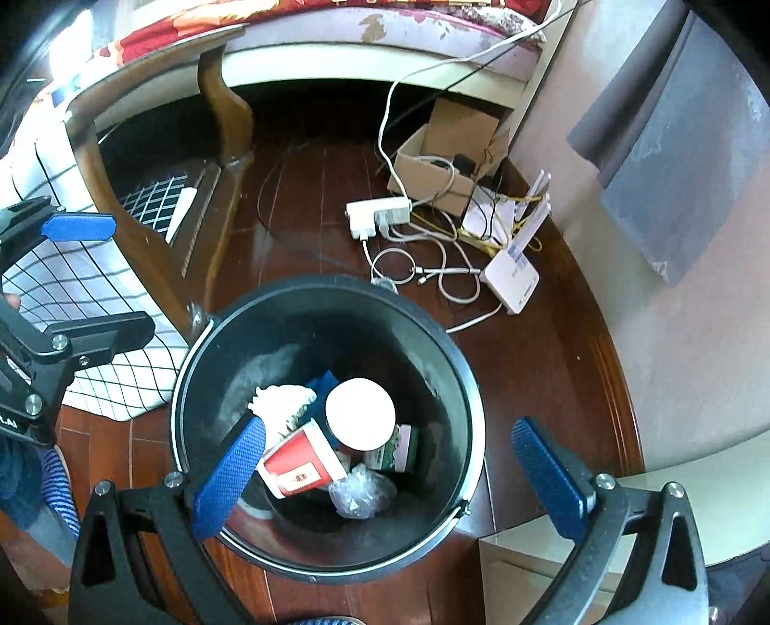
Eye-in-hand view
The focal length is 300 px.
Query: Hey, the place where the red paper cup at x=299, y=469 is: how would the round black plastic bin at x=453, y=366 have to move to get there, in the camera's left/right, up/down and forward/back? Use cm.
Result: 14.1 left, 11.2 down, 3.6 forward
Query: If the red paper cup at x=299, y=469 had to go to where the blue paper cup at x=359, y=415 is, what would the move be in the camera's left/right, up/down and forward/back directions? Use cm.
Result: 6.1 right, 5.5 up, 2.3 forward
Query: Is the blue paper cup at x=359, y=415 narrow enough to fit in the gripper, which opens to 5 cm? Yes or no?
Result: No
